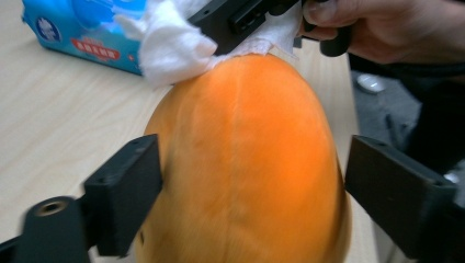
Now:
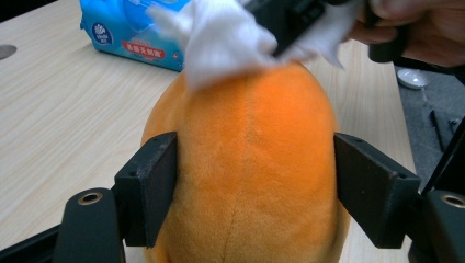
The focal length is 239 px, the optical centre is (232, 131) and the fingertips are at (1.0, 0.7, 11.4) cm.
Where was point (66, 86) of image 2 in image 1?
[2, 86]
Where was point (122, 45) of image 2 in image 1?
[71, 43]
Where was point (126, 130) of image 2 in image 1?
[72, 138]
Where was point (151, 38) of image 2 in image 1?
[105, 38]
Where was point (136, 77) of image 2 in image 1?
[88, 78]
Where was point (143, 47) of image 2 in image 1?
[95, 47]
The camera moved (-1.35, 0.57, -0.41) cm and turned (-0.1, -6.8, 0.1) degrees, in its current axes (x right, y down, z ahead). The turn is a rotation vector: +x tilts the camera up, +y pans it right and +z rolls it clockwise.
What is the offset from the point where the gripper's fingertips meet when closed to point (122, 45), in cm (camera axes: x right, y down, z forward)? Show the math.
In image 1: (71, 43)
Lens distortion: small
With the camera's turn undone = (71, 43) rotated by (0.1, 6.8, -0.1) degrees = (109, 49)
Shift in x = 109 - 122 = -13 px
Pixels from centre = 109 - 232 = -123 px
Depth = (focal length * move right - pixels from centre * move ahead) / shift = (239 * (-1.35) - (-123) * (-0.41)) / (-13) = (-322.65 - 50.43) / (-13) = -373.08 / (-13) = 28.7 cm
Right of the camera ≈ -13.4 cm
Down from the camera ≈ -10.5 cm
From the fingertips = (right, down, depth) - fingertips = (-13.4, -10.5, 28.7) - (1.0, 0.7, 11.4) = (-14.4, -11.2, 17.3) cm
Between the fingers? no
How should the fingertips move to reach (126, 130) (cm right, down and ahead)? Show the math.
In image 1: (72, 138)
Lens distortion: small
With the camera's turn undone = (72, 138) rotated by (0.1, 6.8, -0.1) degrees = (110, 137)
Shift in x = 110 - 126 = -16 px
Pixels from centre = 110 - 232 = -122 px
Depth = (focal length * move right - pixels from centre * move ahead) / shift = (239 * (-1.35) - (-122) * (-0.41)) / (-16) = (-322.65 - 50.02) / (-16) = -372.67 / (-16) = 23.3 cm
Right of the camera = (x - centre x) * depth / focal length = (126 - 232) * 23.3 / 239 = -10.3 cm
Down from the camera = (y - centre y) * depth / focal length = (130 - 131) * 23.3 / 239 = -0.1 cm
From the fingertips = (right, down, depth) - fingertips = (-10.3, -0.1, 23.3) - (1.0, 0.7, 11.4) = (-11.3, -0.8, 11.9) cm
Between the fingers? no
